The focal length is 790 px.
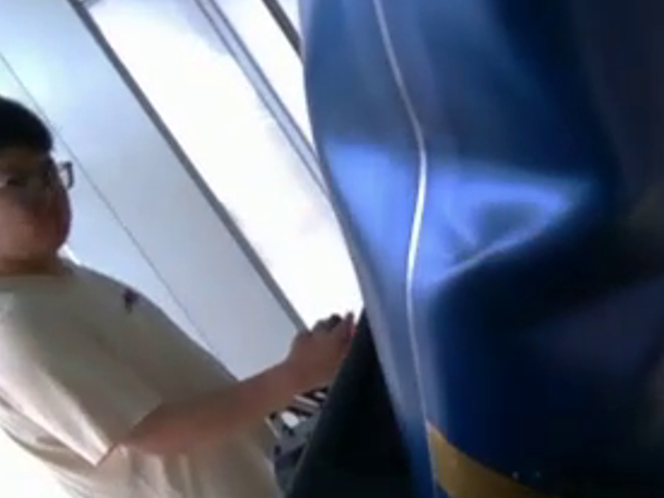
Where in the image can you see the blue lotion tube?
[513, 174]

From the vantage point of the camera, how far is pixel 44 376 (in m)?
1.453

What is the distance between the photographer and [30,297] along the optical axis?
4.943ft

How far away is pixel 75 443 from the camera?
145.7cm

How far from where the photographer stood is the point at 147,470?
1.442 m

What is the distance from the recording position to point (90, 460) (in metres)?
1.458

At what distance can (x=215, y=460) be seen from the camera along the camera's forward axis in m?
1.460
